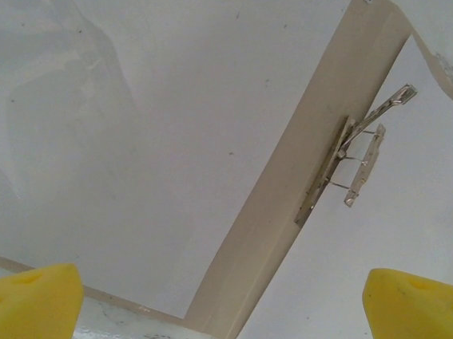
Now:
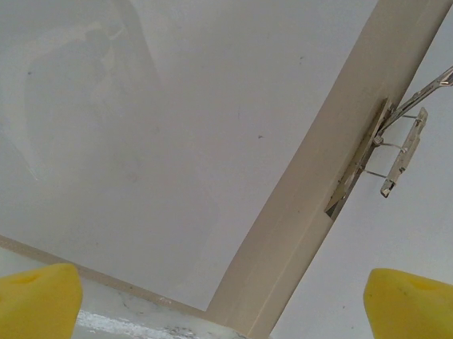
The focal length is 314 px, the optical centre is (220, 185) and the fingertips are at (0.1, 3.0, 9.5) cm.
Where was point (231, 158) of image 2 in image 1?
[204, 174]
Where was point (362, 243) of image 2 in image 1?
[329, 250]
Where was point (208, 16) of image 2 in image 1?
[180, 46]
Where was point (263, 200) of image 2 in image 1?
[236, 212]
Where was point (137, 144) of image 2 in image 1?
[114, 164]
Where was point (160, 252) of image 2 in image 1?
[138, 263]
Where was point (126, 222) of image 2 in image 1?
[105, 235]
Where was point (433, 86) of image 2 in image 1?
[387, 104]
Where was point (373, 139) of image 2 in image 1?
[337, 153]
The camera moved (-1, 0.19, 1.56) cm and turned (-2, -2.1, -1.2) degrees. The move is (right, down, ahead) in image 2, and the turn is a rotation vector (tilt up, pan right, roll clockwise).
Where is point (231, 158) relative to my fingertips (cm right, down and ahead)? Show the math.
In image 1: (204, 174)
Lens distortion: small
With the camera's turn undone = (204, 174) rotated by (2, 2.1, 1.2) degrees = (216, 163)
Disparity in x = 216 - 231 = -15 px
Pixels from centre = 216 - 220 = -4 px
Depth = (focal length * move right - pixels from centre * move ahead) / disparity = (314 * (-1) - (-4) * 1.56) / (-15) = (-314 - (-6.24)) / (-15) = -307.76 / (-15) = 20.5 cm
Right of the camera = (x - centre x) * depth / focal length = (231 - 220) * 20.5 / 314 = 0.7 cm
Down from the camera = (y - centre y) * depth / focal length = (158 - 185) * 20.5 / 314 = -1.8 cm
From the fingertips = (right, down, depth) - fingertips = (0.7, -1.8, 20.5) - (0.1, 3.0, 9.5) = (0.6, -4.8, 11.0) cm
Between the fingers? no
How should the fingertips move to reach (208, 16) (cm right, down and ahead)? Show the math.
In image 1: (180, 46)
Lens distortion: small
With the camera's turn undone = (180, 46) rotated by (2, 2.1, 1.2) degrees = (194, 33)
Disparity in y = 33 - 16 = 17 px
Pixels from centre = 33 - 185 = -152 px
Depth = (focal length * move down - pixels from centre * move ahead) / disparity = (314 * 0.19 - (-152) * 1.56) / 17 = (59.66 - (-237.12)) / 17 = 296.78 / 17 = 17.5 cm
Right of the camera = (x - centre x) * depth / focal length = (208 - 220) * 17.5 / 314 = -0.7 cm
Down from the camera = (y - centre y) * depth / focal length = (16 - 185) * 17.5 / 314 = -9.4 cm
From the fingertips = (right, down, depth) - fingertips = (-0.7, -9.4, 17.5) - (0.1, 3.0, 9.5) = (-0.8, -12.4, 8.0) cm
Between the fingers? no
